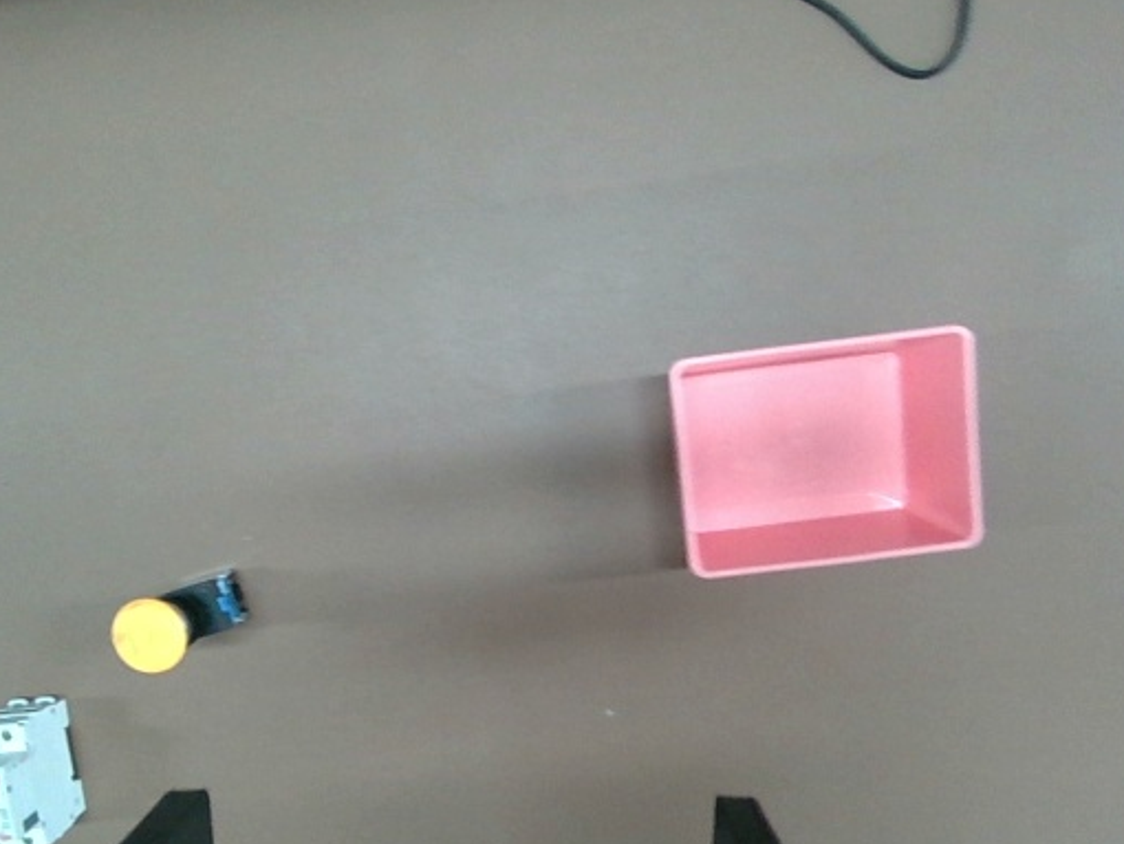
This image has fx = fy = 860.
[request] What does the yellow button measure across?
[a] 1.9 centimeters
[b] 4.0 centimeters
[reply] [b] 4.0 centimeters
